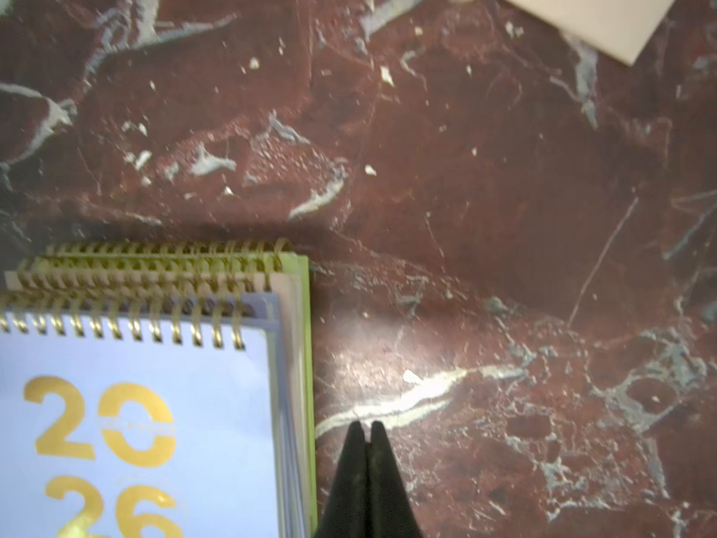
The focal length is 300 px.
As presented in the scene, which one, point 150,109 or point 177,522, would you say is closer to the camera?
point 177,522

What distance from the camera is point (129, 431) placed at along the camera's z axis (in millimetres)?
127

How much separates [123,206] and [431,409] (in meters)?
0.199

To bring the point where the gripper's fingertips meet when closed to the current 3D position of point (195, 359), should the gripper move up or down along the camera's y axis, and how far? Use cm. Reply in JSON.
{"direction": "up", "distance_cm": 1.8}

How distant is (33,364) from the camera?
0.128 meters

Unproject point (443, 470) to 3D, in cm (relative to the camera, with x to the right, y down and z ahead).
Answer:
(4.6, 10.1, 16.4)

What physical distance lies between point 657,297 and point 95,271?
0.878ft

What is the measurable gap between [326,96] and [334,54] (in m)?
0.018

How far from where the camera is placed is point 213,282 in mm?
137

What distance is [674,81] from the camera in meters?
0.122

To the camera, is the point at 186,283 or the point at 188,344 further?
the point at 186,283

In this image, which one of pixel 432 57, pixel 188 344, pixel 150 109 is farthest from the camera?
pixel 150 109

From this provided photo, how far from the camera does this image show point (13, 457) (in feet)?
0.454

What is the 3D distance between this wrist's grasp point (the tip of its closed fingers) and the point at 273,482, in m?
0.051

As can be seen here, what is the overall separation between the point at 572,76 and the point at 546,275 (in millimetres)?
82

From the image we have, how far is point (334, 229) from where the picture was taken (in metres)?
0.154

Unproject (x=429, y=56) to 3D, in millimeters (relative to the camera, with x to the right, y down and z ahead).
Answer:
(32, -90, 136)

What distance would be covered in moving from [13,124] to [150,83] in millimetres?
91

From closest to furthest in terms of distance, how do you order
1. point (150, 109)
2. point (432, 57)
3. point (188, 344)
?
point (188, 344) → point (432, 57) → point (150, 109)

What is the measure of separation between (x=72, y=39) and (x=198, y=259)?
5.23 inches

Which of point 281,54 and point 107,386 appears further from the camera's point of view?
point 281,54

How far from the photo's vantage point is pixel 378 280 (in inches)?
6.08

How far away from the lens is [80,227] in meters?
0.178

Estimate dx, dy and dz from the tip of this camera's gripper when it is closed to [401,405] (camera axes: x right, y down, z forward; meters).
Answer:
(0.021, 0.019, 0.066)

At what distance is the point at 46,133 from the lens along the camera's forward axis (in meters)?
0.172

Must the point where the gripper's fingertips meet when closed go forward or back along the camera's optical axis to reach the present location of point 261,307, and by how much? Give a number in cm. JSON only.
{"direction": "forward", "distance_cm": 2.8}

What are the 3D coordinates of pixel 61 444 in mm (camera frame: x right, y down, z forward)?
(-128, 70, 133)
